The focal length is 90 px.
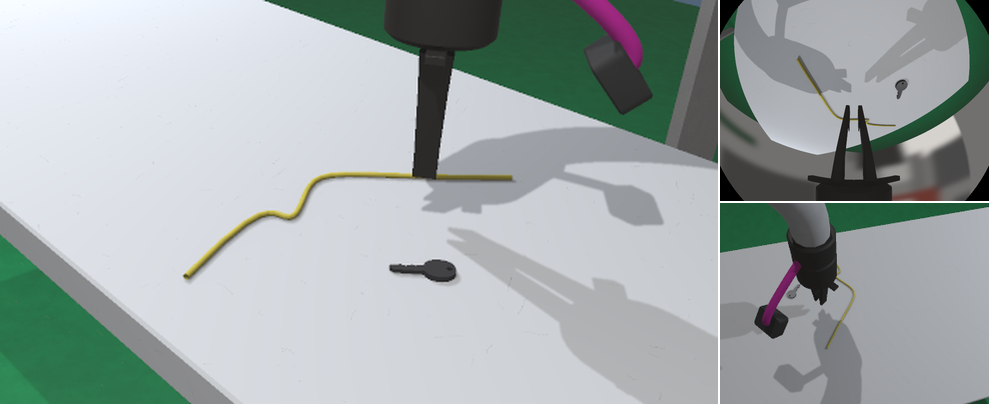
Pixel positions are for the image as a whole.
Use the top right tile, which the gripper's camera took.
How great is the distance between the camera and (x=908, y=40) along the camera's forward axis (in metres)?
0.085

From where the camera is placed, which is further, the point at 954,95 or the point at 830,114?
the point at 954,95

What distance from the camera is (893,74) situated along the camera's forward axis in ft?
0.413

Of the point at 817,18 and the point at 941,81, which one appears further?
the point at 941,81

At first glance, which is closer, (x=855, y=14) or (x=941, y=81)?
(x=855, y=14)

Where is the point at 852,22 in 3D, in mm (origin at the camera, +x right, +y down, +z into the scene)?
(-2, -83, 74)

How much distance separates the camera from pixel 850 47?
97 millimetres

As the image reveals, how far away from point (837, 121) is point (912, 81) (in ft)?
0.617

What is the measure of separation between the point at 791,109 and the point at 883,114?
0.719 feet

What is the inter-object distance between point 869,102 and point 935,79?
0.143 meters

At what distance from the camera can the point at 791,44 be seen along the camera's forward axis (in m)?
0.084

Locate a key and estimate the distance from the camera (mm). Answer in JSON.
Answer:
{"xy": [901, 87], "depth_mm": 140}

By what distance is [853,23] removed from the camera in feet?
0.247

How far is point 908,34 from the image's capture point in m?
0.080

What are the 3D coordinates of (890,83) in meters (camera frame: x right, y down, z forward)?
(0.057, -0.028, 0.139)

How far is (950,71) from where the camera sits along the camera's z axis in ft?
0.354

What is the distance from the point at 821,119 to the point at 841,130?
5.58 inches

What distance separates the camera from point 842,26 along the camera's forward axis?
0.077 metres
